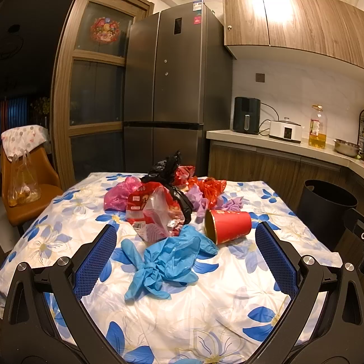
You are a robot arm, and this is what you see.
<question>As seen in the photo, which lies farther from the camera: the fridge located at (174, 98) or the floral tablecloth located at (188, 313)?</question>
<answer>The fridge is deeper.</answer>
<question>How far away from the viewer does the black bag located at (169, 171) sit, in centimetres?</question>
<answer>The depth is 37.7 centimetres.</answer>
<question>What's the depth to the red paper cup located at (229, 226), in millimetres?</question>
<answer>The red paper cup located at (229, 226) sits about 304 millimetres away.</answer>
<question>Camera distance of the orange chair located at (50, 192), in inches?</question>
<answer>34.0 inches from the camera.</answer>
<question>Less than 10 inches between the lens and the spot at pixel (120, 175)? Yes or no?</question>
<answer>no</answer>
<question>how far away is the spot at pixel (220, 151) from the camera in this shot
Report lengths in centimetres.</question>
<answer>Close to 110.5 centimetres.</answer>
